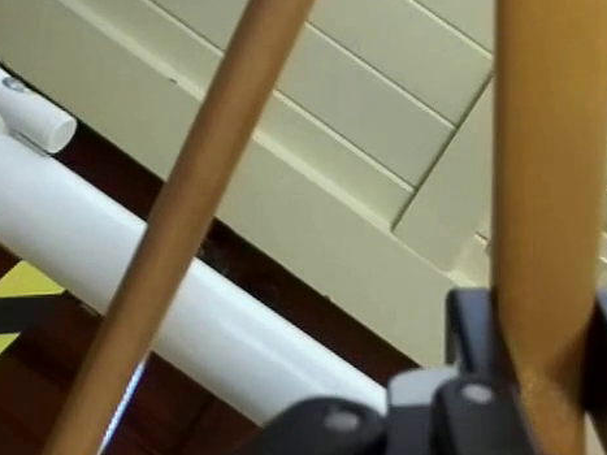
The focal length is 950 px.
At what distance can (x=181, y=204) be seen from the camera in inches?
6.76

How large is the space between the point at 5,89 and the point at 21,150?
0.078ft

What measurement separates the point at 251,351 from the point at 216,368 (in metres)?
0.014

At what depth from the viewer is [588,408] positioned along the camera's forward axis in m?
0.160

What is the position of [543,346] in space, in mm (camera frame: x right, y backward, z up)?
(39, -154, -20)

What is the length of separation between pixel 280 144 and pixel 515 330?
0.911 meters

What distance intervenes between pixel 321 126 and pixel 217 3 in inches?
6.83

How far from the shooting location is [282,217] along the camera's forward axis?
107.9 cm

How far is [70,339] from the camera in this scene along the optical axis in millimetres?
1321

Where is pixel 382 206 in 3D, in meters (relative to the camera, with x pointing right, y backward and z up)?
(0.087, -1.034, 0.023)

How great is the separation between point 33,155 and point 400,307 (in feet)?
2.391

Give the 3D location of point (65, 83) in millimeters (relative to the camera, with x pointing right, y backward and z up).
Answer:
(-272, -1126, 166)

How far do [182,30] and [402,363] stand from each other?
44.7 cm

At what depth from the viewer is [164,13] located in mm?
1061

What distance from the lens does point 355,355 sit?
3.657 feet

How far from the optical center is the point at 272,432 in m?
0.118

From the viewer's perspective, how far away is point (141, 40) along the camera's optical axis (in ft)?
3.536

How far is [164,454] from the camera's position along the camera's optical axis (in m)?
1.340
